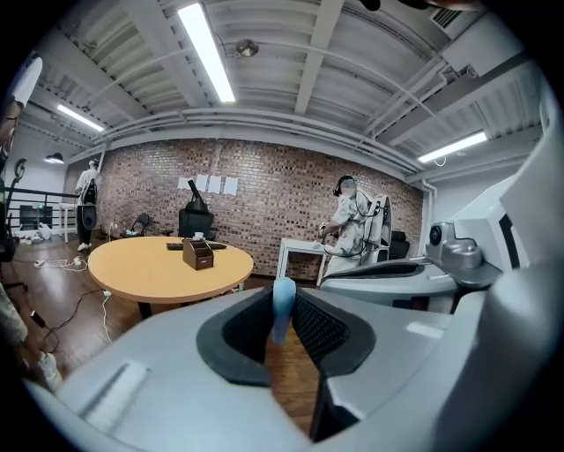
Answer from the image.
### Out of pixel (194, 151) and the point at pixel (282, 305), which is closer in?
the point at pixel (282, 305)

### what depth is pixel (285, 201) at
approximately 2.23 m

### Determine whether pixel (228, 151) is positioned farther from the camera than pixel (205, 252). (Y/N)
Y

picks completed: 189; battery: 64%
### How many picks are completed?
189 picks.

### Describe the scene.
A wrist camera looks out over a room with a brick wall, a wooden floor and long ceiling lights. A round wooden table with a dark box on it stands to the left, and a person wearing a backpack-like rig stands near a white table to the right. In the foreground, black gripper fingers are around a light blue object.

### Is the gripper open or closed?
Closed on a light blue object.

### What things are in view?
A round table, a dark box, a black chair, a white table, people, cables, papers on a brick wall, ceiling lights and a gripper with a light blue object.

